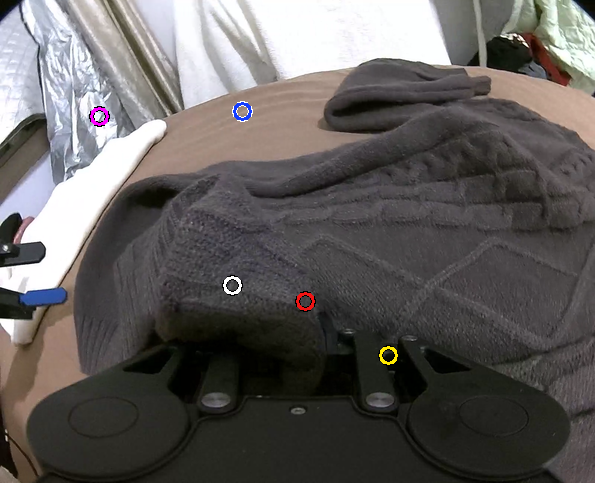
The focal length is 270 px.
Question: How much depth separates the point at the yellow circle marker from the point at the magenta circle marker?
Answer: How much farther the point at the magenta circle marker is than the point at the yellow circle marker from the camera: 74.0 centimeters.

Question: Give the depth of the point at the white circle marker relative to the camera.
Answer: Seen from the camera, the point at the white circle marker lies at a depth of 8.3 centimeters.

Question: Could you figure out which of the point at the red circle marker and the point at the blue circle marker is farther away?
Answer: As for the point at the red circle marker and the point at the blue circle marker, the farther away is the point at the blue circle marker.

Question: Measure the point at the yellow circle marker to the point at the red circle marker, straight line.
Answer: Between the point at the yellow circle marker and the point at the red circle marker, the distance is 3.5 centimeters.

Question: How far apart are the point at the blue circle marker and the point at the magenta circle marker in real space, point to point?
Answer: Taking depth into account, the point at the blue circle marker and the point at the magenta circle marker are 96.0 centimeters apart.

